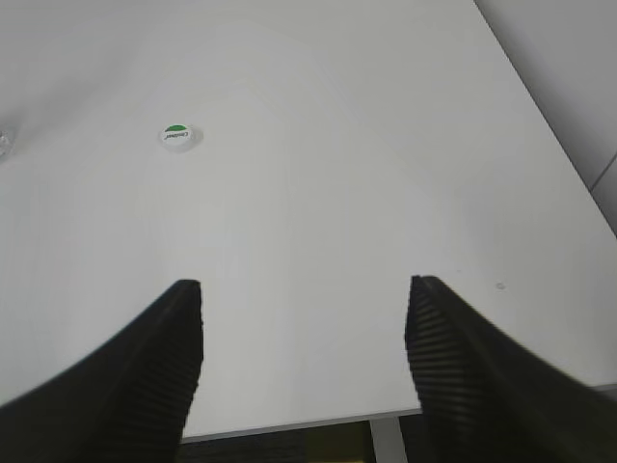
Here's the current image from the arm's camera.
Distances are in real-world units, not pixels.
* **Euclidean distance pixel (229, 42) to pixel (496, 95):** 32.3 cm.
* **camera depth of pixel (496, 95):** 53.3 cm.
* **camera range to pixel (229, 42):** 58.8 cm.
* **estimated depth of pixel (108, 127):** 48.6 cm.
